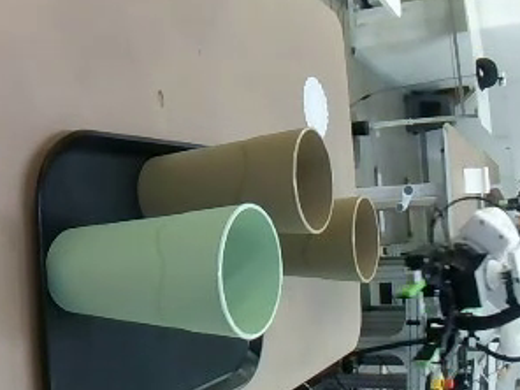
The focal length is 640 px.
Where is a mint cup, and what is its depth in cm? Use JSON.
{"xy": [199, 271], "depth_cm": 37.8}
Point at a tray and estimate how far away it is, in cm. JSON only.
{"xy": [122, 380], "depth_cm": 53.2}
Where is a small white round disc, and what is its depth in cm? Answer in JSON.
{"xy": [317, 111], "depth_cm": 95.7}
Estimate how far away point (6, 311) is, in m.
0.433
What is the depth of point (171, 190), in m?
0.541
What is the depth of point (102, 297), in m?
0.433
